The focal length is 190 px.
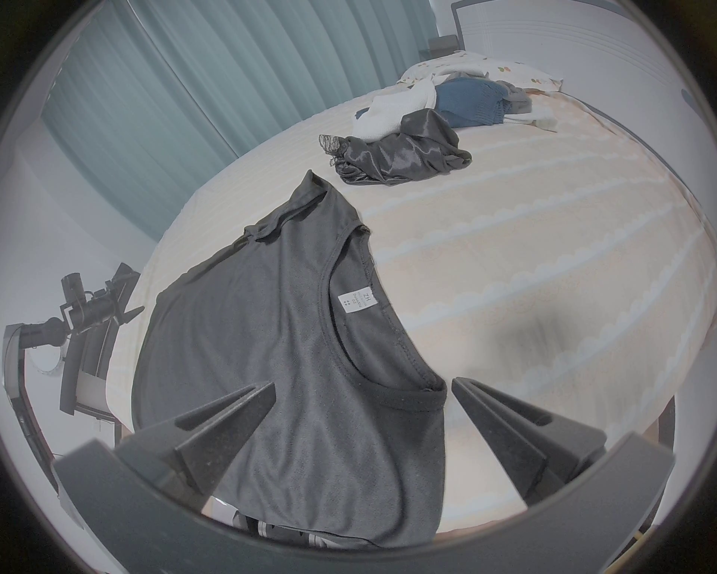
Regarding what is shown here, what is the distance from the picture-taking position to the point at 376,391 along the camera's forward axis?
13.3 cm

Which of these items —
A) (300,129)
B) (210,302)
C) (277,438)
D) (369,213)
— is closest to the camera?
(277,438)

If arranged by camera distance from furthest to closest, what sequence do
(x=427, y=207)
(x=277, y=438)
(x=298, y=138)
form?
(x=298, y=138)
(x=427, y=207)
(x=277, y=438)

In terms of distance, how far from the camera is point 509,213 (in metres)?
0.170

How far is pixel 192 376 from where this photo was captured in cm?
20.8

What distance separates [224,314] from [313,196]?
216 millimetres

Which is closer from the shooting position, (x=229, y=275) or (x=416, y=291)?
(x=416, y=291)

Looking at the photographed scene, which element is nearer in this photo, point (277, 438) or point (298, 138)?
point (277, 438)

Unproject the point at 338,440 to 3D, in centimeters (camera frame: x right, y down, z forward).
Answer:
(-1.5, 11.7, 12.5)

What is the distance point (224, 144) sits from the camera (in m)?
1.094

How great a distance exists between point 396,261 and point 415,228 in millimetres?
47

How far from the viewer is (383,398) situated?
0.129 metres

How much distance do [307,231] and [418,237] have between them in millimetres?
151

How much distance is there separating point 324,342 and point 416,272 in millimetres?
106

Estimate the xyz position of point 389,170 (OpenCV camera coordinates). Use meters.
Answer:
(0.044, -0.163, 0.245)

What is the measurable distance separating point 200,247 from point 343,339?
48.8cm

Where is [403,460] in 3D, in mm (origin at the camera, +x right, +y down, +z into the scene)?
(31, 116, 101)

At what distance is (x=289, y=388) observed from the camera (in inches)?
6.21

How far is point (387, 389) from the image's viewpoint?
0.130 meters

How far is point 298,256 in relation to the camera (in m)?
0.238

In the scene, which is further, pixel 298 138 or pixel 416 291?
pixel 298 138

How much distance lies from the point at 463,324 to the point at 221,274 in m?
0.363

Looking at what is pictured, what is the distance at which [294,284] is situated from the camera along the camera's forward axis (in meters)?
0.217
